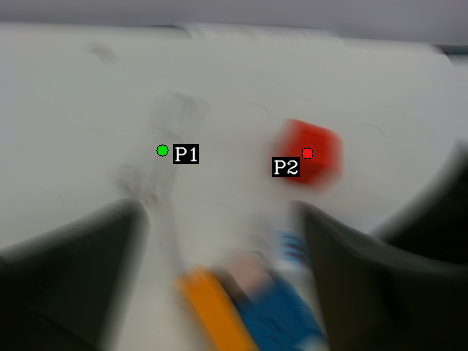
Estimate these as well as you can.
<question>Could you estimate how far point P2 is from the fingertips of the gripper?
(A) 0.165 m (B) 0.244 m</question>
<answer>B</answer>
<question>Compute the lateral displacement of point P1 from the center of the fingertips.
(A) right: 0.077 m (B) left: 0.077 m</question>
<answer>B</answer>
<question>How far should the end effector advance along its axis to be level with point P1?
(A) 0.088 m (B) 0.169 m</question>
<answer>B</answer>
